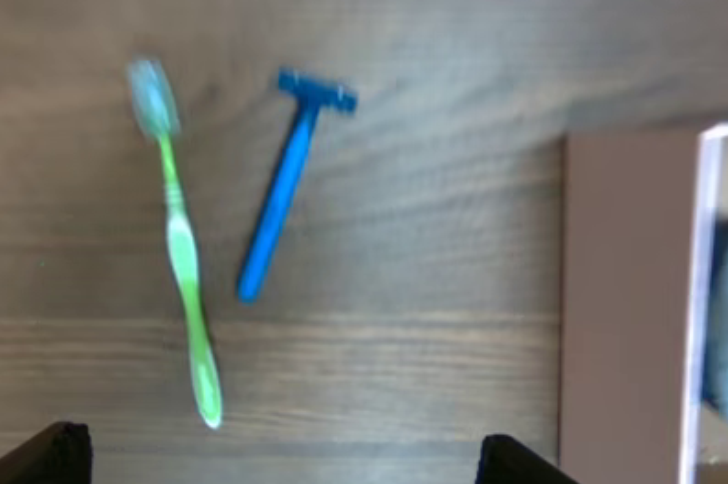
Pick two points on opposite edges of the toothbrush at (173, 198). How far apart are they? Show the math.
Real size ≈ 19.0 cm
Endpoints: (144, 58), (221, 422)
Size in pixels = sqrt((221 - 144)^2 + (422 - 58)^2) = 372 px
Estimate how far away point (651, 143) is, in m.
0.224
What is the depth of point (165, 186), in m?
0.300
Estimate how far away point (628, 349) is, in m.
0.247
